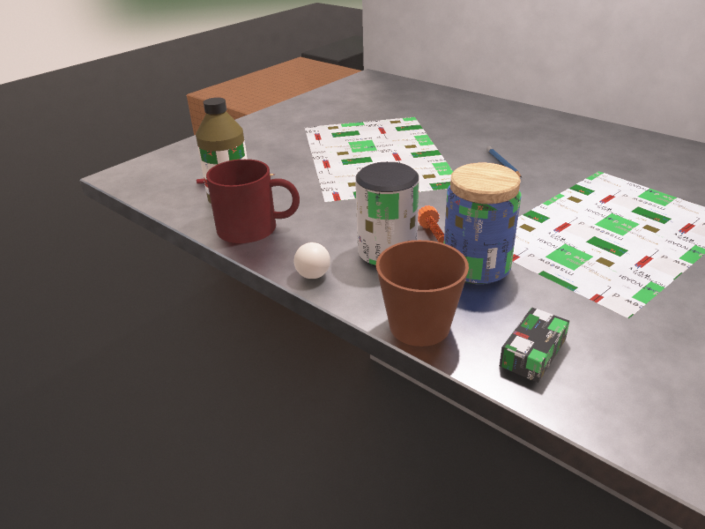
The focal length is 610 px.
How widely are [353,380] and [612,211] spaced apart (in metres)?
1.17

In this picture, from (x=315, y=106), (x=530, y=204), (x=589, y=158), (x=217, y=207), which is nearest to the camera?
(x=217, y=207)

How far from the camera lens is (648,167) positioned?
3.087 ft

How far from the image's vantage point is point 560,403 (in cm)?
55.0

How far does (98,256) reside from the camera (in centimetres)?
249.3

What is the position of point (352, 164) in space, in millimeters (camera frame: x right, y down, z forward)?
(1, -162, 983)

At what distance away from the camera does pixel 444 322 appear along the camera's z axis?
603 millimetres

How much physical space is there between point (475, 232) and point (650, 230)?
285 mm

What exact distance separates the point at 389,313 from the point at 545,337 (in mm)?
153

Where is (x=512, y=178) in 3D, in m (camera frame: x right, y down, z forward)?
(0.174, -0.093, 0.657)

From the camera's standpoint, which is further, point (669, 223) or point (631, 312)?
point (669, 223)

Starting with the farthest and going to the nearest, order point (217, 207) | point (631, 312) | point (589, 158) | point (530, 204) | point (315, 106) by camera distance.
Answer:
point (315, 106) → point (589, 158) → point (530, 204) → point (217, 207) → point (631, 312)

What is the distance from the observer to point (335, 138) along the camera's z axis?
1074 millimetres

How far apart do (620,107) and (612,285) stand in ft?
1.70

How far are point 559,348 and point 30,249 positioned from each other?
2.51 m

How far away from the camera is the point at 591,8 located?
1.03m

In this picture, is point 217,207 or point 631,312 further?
point 217,207

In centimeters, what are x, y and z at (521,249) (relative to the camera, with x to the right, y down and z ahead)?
(21.2, -1.9, 76.1)

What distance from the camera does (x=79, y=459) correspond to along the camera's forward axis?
164.6 cm

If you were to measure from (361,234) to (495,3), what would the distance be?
0.67 metres

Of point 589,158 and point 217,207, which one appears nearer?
point 217,207

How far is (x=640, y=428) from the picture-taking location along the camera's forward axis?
0.52 m

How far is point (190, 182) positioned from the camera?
94.7cm
